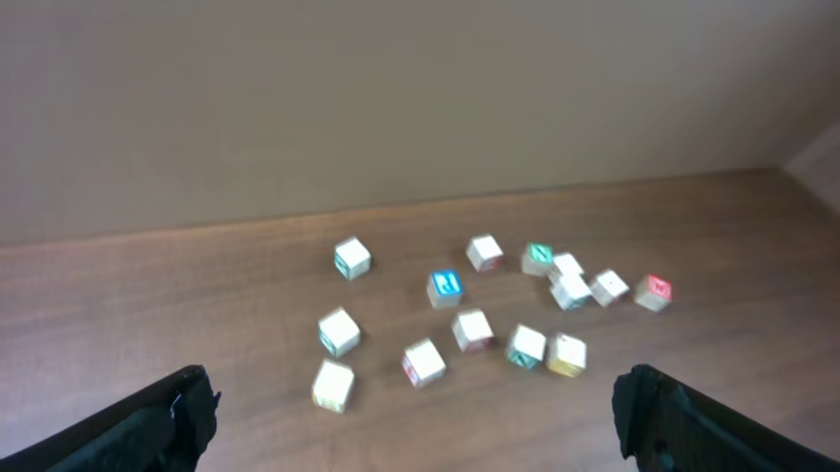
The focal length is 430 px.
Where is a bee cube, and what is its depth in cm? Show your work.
Position in the image: (526, 342)
Endpoints: (518, 365), (534, 330)
Span in the image = √((534 - 518)² + (365 - 330)²) = 38 px
Real span ≈ 4.1 cm
Distance from the camera = focal length × real span / span in the image = 430 × 4.1 / 38 = 46.4 cm
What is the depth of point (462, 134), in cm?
53.2
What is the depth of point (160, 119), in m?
0.401
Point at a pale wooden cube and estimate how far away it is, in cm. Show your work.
Position in the image: (334, 380)
Endpoints: (325, 407), (340, 363)
Span in the image = √((340 - 325)² + (407 - 363)²) = 46 px
Real span ≈ 4.1 cm
Distance from the camera = focal length × real span / span in the image = 430 × 4.1 / 46 = 38.3 cm
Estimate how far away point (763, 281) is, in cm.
62.3
